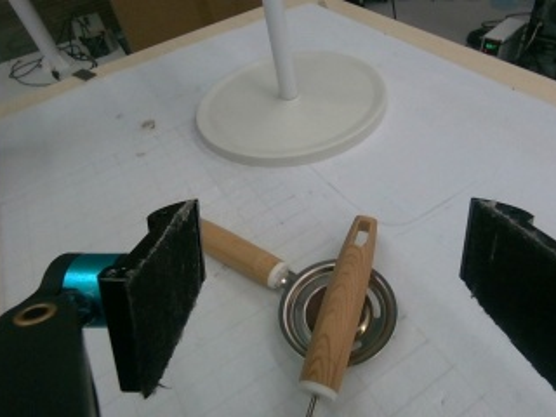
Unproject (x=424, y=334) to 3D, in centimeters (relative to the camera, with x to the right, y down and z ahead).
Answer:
(8.8, 7.5, 22.1)

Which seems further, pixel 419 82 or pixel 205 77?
pixel 205 77

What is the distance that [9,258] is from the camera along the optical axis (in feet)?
1.081

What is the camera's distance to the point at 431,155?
1.072 feet

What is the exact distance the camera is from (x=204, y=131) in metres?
0.393

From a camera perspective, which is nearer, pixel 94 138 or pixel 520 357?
pixel 520 357

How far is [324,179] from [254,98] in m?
0.151

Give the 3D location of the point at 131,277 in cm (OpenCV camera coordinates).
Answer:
(-2.6, 1.2, 6.8)

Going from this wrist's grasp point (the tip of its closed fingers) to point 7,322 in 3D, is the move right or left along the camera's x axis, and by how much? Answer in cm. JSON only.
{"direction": "left", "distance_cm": 5.6}

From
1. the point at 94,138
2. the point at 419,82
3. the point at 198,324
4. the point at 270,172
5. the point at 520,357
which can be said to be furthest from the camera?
the point at 94,138

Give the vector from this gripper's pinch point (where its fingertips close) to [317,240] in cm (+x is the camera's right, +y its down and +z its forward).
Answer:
(1.6, 1.6, 17.3)

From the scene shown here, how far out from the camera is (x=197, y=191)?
0.345m

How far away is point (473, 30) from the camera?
5.883ft

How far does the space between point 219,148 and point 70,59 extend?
7.116 feet

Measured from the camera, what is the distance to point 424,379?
0.205m

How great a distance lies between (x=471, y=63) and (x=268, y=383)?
41.6cm

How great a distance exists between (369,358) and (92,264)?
0.558ft

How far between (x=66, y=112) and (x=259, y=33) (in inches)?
11.59

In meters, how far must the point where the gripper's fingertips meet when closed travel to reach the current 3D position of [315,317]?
0.132

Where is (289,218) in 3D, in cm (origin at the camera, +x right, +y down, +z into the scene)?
(0.9, 0.8, 30.5)

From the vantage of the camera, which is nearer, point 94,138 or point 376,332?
point 376,332

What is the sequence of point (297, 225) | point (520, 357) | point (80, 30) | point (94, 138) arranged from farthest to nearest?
point (80, 30) > point (94, 138) > point (297, 225) > point (520, 357)

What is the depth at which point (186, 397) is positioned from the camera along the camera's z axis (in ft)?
0.730

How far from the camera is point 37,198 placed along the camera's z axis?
0.380m

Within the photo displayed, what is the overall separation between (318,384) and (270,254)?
0.097m

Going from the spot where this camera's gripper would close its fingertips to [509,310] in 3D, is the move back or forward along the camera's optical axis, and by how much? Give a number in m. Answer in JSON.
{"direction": "back", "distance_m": 0.031}

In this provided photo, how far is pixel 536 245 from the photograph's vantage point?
0.234 feet
